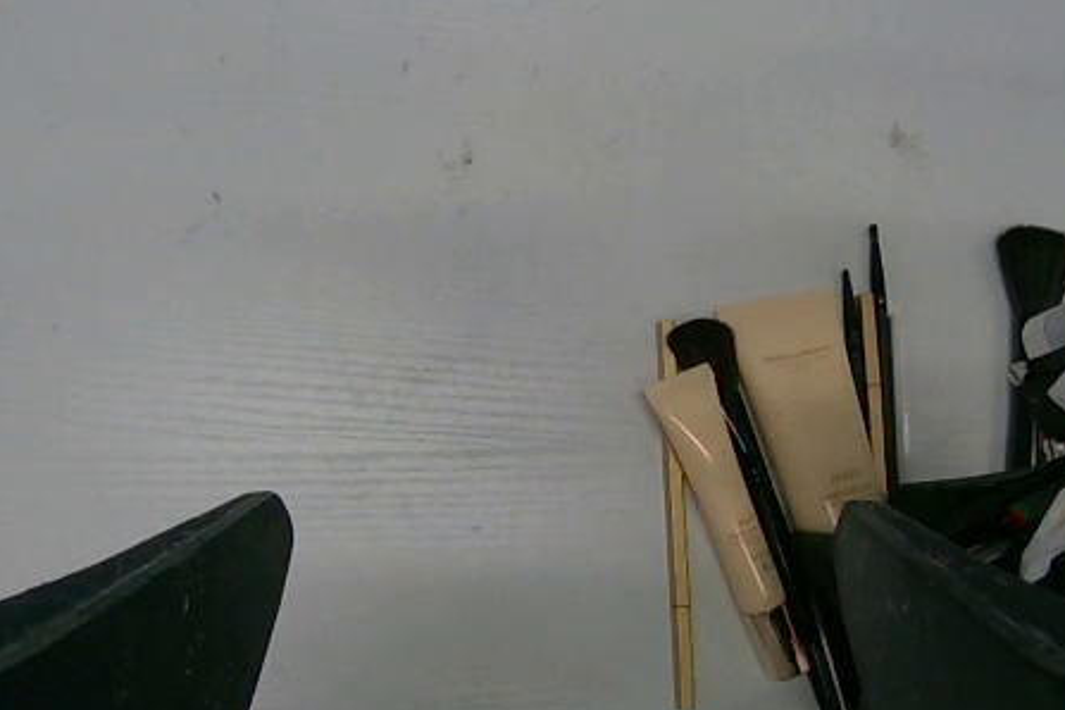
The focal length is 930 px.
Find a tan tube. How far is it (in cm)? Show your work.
Pixel: (792, 360)
Opposite edges: (759, 425), (853, 391)
Span in pixels = √((853 − 759)² + (425 − 391)²) = 100 px
Physical span ≈ 4.2 cm
Distance from the camera = focal length × physical span / span in pixels = 930 × 4.2 / 100 = 39.1 cm
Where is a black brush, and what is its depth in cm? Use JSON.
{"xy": [1037, 258], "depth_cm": 41.0}
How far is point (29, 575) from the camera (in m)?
0.321
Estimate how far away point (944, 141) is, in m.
0.419
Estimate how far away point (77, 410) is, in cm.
33.1
